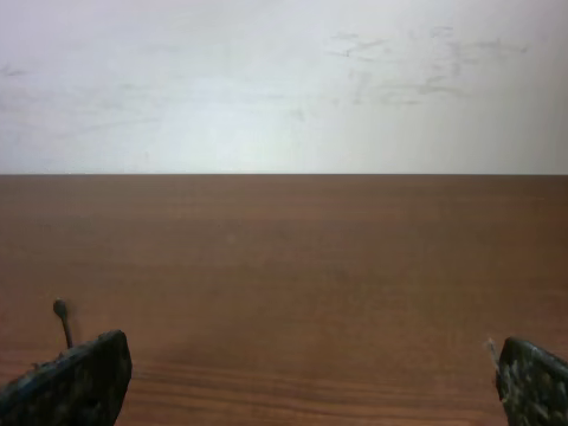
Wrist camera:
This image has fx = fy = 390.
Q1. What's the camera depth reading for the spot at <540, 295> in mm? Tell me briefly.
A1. 340 millimetres from the camera.

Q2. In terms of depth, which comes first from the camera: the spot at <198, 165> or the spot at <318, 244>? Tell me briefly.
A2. The nearer one is the spot at <318, 244>.

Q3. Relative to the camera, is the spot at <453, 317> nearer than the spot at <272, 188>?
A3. Yes.

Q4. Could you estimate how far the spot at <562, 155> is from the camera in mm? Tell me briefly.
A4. That's 547 millimetres.

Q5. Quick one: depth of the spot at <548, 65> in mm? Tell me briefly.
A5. 495 millimetres.

